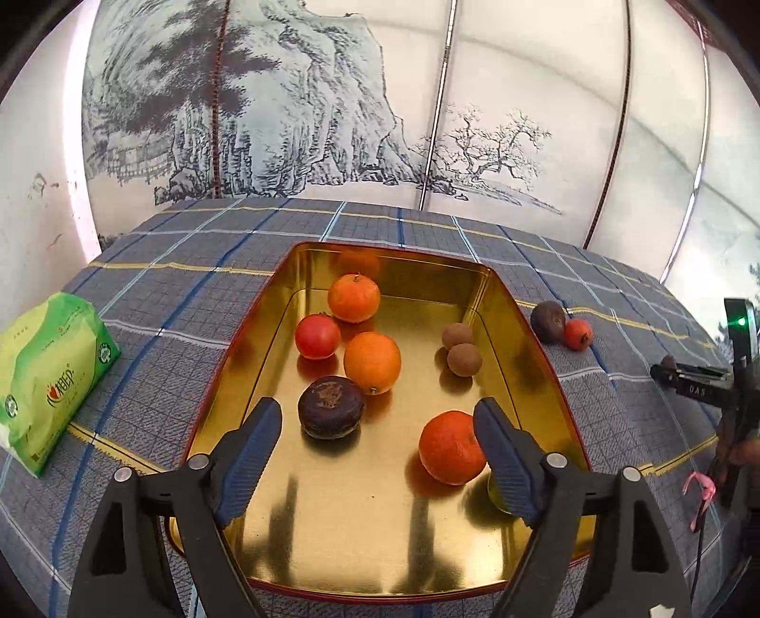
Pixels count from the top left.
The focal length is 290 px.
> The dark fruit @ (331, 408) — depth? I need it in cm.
about 14 centimetres
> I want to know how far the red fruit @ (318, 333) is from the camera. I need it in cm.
about 18 centimetres
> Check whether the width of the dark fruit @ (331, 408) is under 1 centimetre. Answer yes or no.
no
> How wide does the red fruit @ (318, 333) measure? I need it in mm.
about 30 millimetres
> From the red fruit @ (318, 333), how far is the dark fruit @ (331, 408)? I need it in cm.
about 6 centimetres
